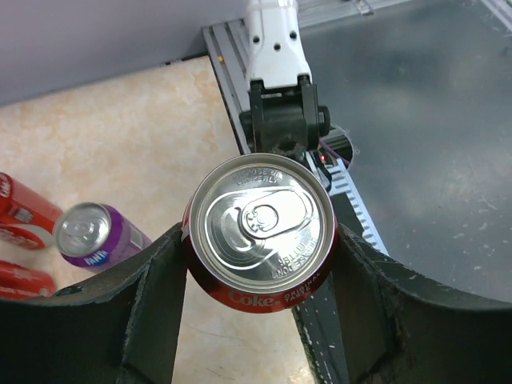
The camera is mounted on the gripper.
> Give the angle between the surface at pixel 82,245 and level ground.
around 4 degrees
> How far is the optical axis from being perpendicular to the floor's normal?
around 65 degrees
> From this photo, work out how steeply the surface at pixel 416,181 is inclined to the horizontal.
around 0 degrees
